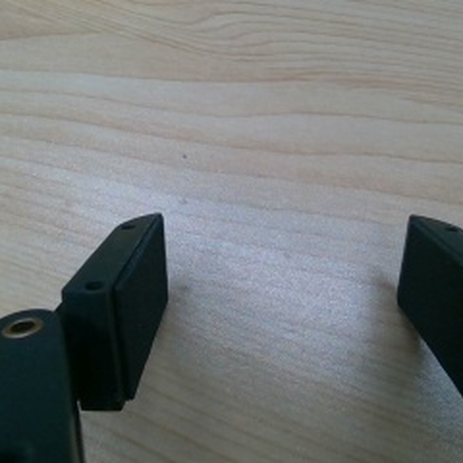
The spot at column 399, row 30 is 0 cm above the table.
